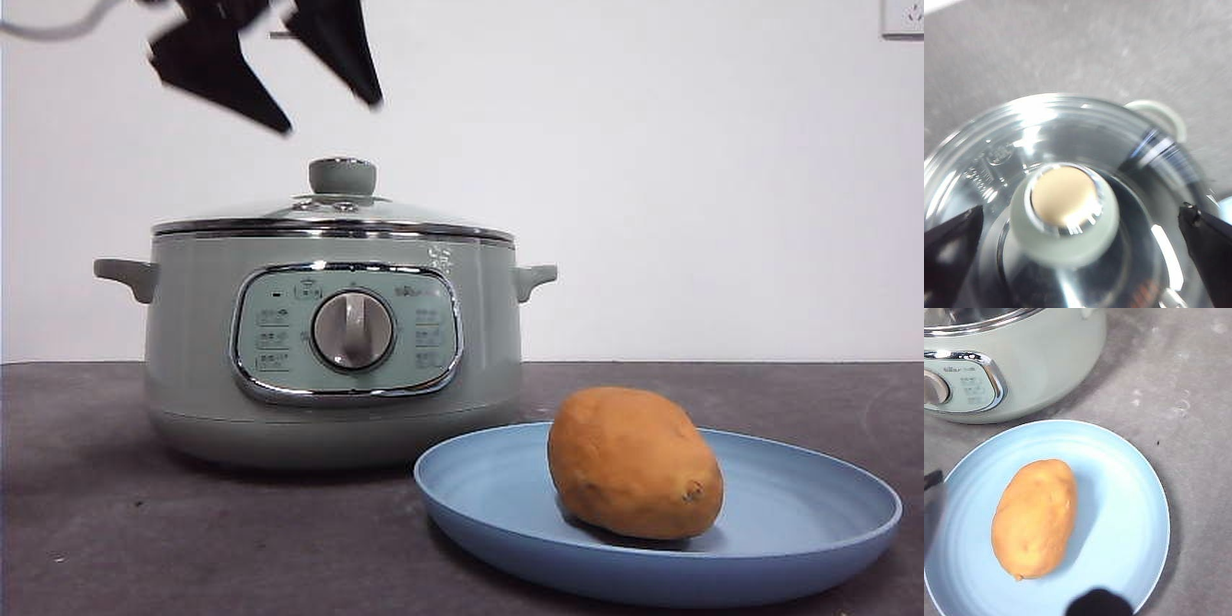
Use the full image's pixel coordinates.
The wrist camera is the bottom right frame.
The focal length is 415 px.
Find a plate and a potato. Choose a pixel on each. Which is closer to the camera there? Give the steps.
Plate: pixel (1133, 496), depth ≈ 36.6 cm
Potato: pixel (1035, 516), depth ≈ 30.5 cm
Comparison: 30.5 < 36.6
Answer: potato
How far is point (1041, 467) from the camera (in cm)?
33.7
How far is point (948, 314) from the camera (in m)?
0.483
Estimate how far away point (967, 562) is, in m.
0.342
